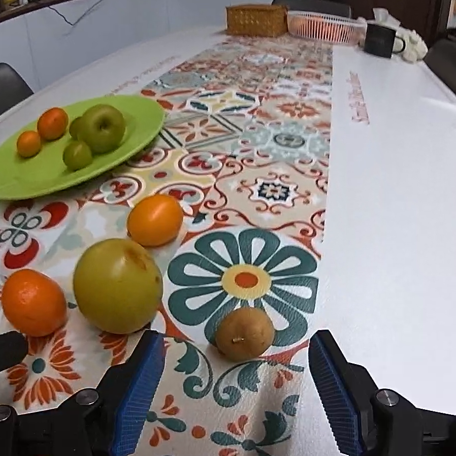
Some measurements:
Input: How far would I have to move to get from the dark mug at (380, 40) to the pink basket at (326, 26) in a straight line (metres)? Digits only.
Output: 0.164
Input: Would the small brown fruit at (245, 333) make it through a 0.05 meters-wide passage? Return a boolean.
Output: true
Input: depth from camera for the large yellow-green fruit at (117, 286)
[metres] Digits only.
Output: 0.136
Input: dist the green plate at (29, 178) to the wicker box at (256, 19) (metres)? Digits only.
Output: 0.799
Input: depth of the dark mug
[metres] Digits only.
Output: 0.644
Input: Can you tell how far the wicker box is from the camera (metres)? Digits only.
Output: 0.720
